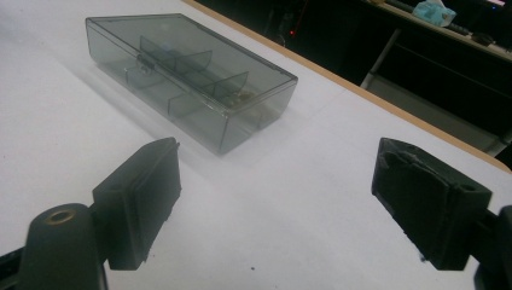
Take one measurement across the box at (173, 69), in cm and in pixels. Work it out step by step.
Actual size ≈ 20.2 cm
Edges: (86, 21), (270, 122)
Size in the image = √((270 − 86)² + (122 − 21)²) = 210 px
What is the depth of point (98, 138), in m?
0.20
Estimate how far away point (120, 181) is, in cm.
6.6
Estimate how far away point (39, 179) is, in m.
0.17
